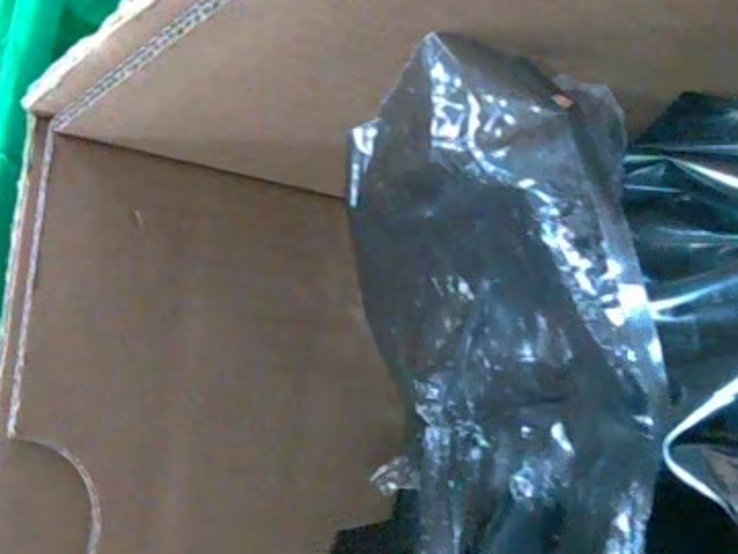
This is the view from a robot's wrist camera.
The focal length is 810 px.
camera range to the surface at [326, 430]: 27.7 cm.
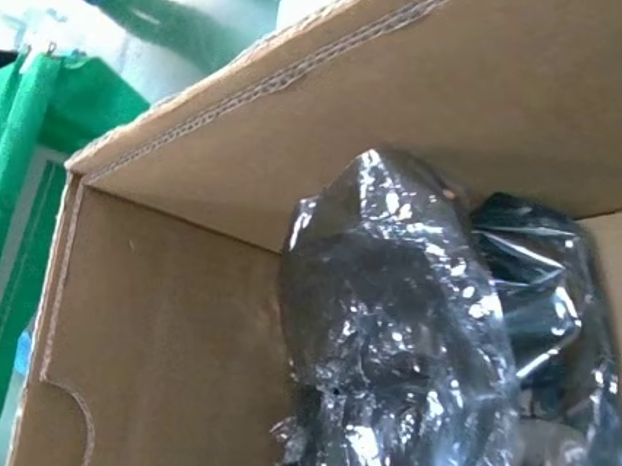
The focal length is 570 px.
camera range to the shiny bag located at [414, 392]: 20.7 cm.
